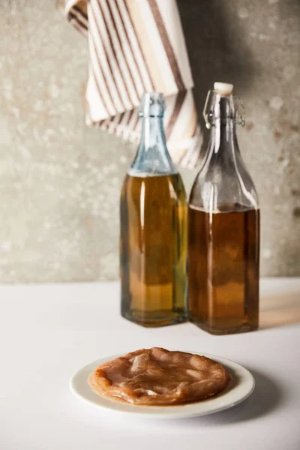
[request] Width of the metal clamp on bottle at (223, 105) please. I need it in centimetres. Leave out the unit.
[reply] 5.9
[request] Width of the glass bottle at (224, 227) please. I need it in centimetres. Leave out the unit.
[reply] 8.9
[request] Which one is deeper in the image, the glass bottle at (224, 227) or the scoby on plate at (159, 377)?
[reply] glass bottle
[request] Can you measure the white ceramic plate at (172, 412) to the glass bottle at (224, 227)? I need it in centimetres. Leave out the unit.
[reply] 33.6
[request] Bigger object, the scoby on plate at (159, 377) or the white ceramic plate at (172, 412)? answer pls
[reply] white ceramic plate
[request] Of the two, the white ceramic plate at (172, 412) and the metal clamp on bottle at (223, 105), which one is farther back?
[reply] metal clamp on bottle
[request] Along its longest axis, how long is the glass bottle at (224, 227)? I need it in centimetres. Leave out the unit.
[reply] 33.0
